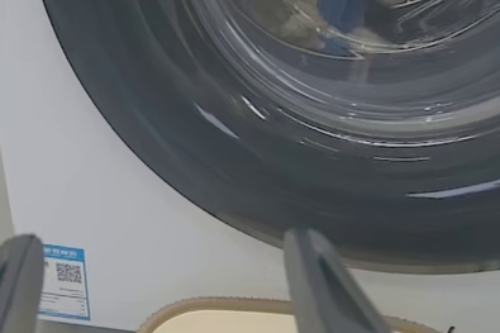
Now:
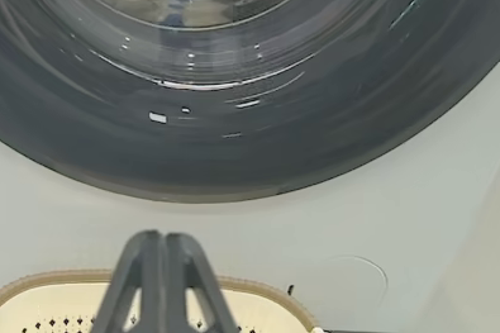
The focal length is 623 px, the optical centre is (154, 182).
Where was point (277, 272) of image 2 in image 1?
[438, 315]
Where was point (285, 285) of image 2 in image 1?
[445, 326]
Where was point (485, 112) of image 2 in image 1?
out of view
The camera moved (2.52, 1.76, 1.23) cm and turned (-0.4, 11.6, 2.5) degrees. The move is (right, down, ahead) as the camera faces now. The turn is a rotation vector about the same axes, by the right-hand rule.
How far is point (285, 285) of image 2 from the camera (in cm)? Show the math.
In image 1: (445, 326)
Lens distortion: small
With the camera's turn undone = (445, 326) rotated by (0.4, -11.6, -2.5) degrees = (308, 302)
Parallax in x = 308 - 285 = 23 px
Pixels from centre = 308 - 154 = 154 px
Depth = (focal length × move right - pixels from centre × move ahead) / parallax = (623 × 2.52 - 154 × 1.23) / 23 = (1569.96 - 189.42) / 23 = 1380.54 / 23 = 60.0 cm
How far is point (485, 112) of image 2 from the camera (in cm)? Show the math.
In image 1: out of view, so can't triangulate
Depth by eye ≈ 48.9 cm
